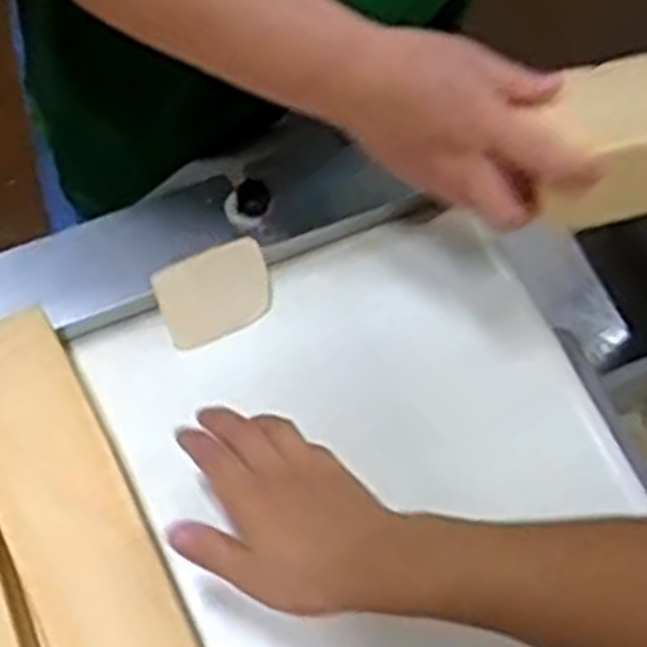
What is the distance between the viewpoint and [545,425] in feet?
2.304

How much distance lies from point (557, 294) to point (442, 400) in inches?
42.55

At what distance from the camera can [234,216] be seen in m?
0.741

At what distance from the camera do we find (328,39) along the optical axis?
0.565 m

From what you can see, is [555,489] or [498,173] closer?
[498,173]

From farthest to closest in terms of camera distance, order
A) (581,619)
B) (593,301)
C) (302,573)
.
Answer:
(593,301)
(302,573)
(581,619)

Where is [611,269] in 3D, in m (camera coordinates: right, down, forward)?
(0.498, -0.089, 1.884)

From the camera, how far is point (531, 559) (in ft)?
1.492

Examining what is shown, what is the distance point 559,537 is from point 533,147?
0.233 m

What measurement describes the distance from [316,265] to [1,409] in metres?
0.238

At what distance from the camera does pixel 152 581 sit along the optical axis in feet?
1.834

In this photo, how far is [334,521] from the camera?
1.738 feet

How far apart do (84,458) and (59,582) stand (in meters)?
0.074

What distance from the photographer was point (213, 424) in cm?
60.4

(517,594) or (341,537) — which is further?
(341,537)

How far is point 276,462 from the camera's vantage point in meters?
0.566

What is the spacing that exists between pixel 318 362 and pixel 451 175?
0.196 meters

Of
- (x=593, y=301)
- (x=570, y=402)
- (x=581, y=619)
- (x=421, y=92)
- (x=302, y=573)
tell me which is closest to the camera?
(x=581, y=619)

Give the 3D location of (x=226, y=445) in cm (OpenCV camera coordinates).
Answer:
(-5.4, 6.8, 58.0)

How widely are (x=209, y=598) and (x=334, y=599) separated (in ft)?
0.440

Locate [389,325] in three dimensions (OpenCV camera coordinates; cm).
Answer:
(4.4, 0.2, 72.7)

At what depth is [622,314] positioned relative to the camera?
1909 millimetres

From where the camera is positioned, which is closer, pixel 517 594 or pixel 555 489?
pixel 517 594
